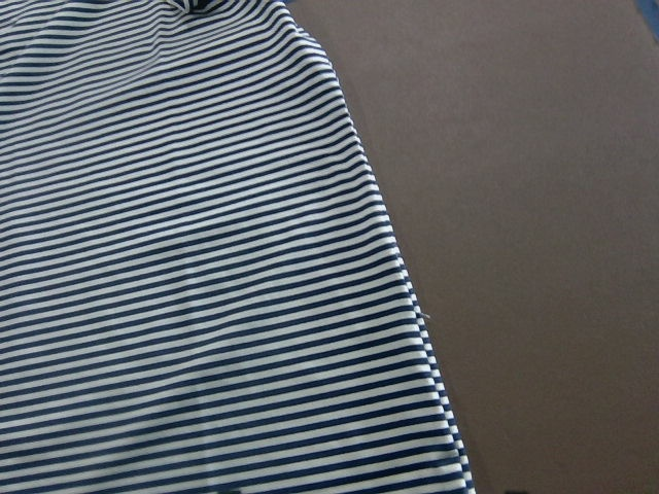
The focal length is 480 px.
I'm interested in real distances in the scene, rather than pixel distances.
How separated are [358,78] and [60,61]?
20.9 centimetres

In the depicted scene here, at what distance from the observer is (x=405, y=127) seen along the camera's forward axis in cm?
26.7

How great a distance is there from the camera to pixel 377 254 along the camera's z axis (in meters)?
0.238

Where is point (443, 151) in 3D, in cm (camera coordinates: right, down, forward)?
(6.1, -5.1, 25.8)

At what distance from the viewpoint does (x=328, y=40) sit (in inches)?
11.62

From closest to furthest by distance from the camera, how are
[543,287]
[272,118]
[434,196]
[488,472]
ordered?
[488,472] < [543,287] < [434,196] < [272,118]

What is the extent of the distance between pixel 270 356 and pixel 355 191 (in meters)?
0.095

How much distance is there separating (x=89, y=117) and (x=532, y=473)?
32.2cm

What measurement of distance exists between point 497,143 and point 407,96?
0.191ft

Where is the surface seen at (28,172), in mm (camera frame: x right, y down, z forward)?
(-193, -47, 302)

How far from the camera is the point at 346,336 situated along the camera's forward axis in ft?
0.752

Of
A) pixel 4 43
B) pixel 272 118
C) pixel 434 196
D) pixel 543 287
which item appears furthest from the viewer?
pixel 4 43

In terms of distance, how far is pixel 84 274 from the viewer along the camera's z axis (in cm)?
27.0

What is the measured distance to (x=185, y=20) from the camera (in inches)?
12.59

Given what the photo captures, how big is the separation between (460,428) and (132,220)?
0.686 ft

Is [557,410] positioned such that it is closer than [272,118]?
Yes

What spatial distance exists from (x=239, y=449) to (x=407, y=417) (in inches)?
3.17

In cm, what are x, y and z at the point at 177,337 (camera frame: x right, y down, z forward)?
(-8.0, 4.8, 24.7)

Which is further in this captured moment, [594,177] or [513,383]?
[594,177]

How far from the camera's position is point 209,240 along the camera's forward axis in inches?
10.40

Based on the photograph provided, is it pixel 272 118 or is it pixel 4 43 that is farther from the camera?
pixel 4 43

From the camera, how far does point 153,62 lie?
1.030 feet

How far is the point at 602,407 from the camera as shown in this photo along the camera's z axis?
0.208 metres
